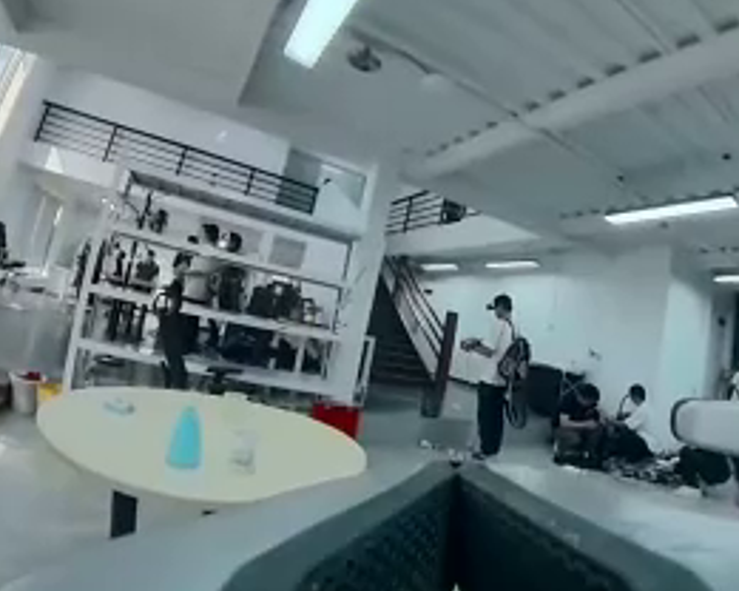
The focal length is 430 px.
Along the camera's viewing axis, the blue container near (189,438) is 1.016 metres out.
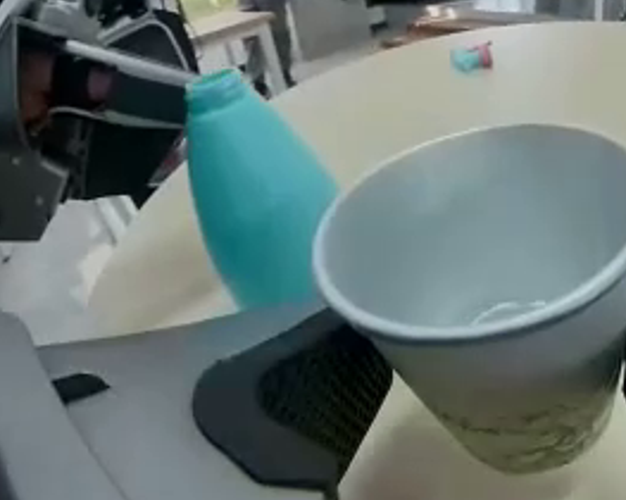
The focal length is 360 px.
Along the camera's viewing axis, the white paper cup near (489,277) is 0.098 metres out.
